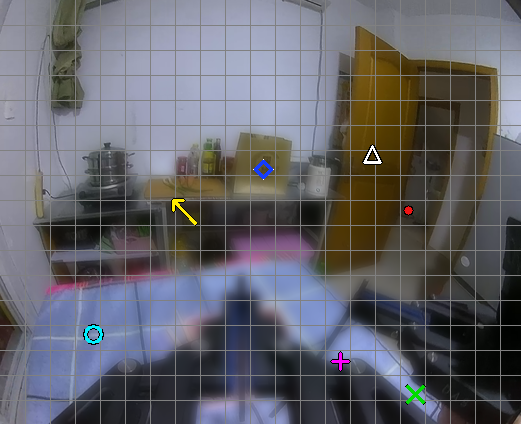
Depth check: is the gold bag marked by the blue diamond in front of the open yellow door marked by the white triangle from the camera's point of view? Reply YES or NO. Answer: YES
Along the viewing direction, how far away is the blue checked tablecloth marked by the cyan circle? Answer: 1.2 feet
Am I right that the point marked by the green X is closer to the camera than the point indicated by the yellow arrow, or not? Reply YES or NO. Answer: YES
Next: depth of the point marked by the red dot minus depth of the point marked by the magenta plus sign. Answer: 9.7 feet
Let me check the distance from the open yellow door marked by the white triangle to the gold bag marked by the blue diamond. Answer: 3.0 feet
